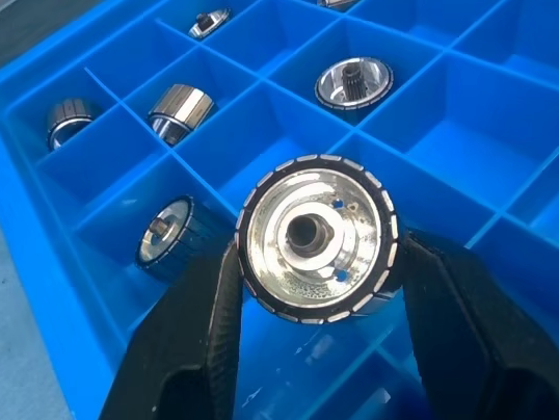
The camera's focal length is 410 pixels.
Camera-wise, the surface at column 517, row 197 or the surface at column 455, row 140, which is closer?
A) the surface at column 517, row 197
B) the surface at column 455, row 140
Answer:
A
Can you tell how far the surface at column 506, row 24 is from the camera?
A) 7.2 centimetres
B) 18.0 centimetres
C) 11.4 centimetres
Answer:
B
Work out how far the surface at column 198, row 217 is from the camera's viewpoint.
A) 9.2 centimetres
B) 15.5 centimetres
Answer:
B
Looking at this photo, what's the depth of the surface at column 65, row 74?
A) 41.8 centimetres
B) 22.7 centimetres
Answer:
B
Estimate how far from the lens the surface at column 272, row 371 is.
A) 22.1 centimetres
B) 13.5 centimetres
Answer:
B
